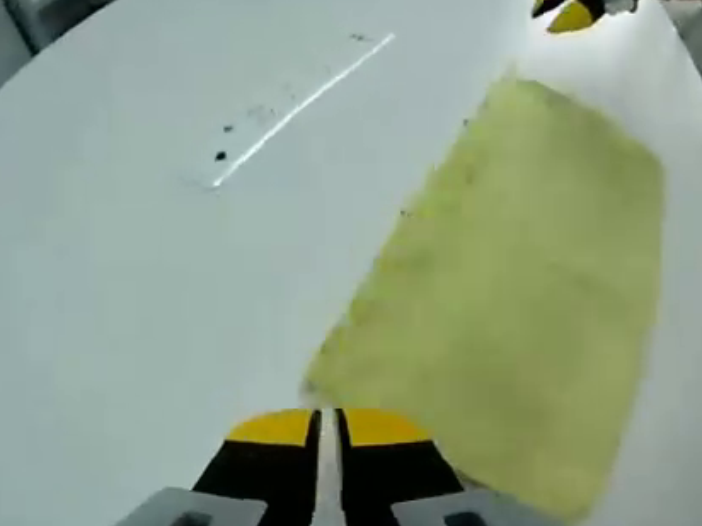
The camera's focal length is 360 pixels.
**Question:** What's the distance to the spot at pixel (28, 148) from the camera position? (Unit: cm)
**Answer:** Close to 29.4 cm.

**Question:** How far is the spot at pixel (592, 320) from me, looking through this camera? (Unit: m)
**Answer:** Its depth is about 0.221 m.

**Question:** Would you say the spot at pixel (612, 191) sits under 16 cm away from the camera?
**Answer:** No.

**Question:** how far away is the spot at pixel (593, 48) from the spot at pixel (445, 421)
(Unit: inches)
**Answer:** Estimated: 23.5 in.

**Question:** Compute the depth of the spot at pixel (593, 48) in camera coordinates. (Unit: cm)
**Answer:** It's 41.2 cm away.

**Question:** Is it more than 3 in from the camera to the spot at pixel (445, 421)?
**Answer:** Yes.

